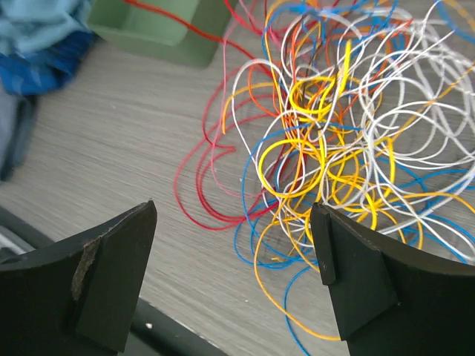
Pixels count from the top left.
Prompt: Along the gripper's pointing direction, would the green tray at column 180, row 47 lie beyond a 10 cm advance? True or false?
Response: True.

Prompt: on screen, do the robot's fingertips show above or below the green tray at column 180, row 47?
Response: Below.

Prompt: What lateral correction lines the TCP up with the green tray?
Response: Left: 6.2 cm.

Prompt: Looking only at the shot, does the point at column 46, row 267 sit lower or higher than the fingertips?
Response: Lower.

